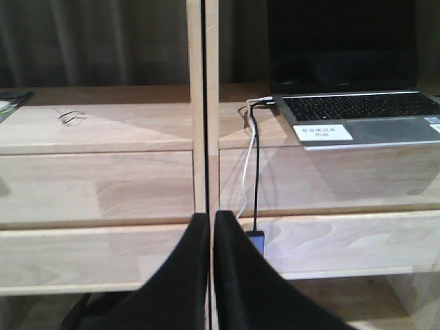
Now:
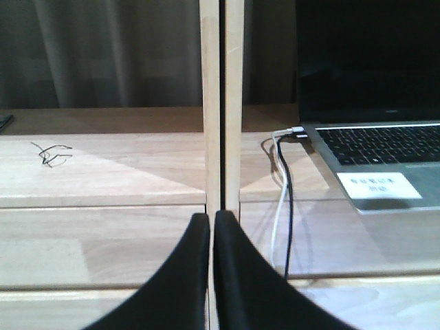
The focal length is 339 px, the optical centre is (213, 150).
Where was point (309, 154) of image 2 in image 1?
[275, 116]
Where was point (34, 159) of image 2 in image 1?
[55, 121]
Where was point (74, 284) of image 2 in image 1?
[89, 220]
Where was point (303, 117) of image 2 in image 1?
[273, 90]
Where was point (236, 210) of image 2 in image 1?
[216, 156]
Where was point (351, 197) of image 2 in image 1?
[300, 140]
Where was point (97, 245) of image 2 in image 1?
[108, 185]
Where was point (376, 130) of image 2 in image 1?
[330, 98]
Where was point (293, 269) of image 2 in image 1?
[262, 205]
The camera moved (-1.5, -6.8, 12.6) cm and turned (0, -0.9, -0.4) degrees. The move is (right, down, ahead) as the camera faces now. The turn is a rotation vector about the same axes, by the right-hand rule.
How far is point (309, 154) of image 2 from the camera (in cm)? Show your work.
In image 1: (275, 116)
Lens distortion: small
Without the rotation = (275, 116) rotated by (0, 0.9, 0.4) degrees = (281, 116)
Shift in y = 116 - 154 = -38 px
Pixels from centre = 116 - 150 = -34 px
Depth = (focal length * move down - pixels from centre * move ahead) / shift = (339 * (-6.8) - (-34) * 12.6) / (-38) = (-2305.2 - (-428.4)) / (-38) = -1876.8 / (-38) = 49.4 cm
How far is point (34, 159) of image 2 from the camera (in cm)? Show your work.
In image 1: (55, 121)
Lens distortion: small
Without the rotation = (55, 121) rotated by (0, 0.9, 0.4) degrees = (62, 120)
Shift in y = 120 - 159 = -39 px
Pixels from centre = 120 - 150 = -30 px
Depth = (focal length * move down - pixels from centre * move ahead) / shift = (339 * (-6.8) - (-30) * 12.6) / (-39) = (-2305.2 - (-378)) / (-39) = -1927.2 / (-39) = 49.4 cm
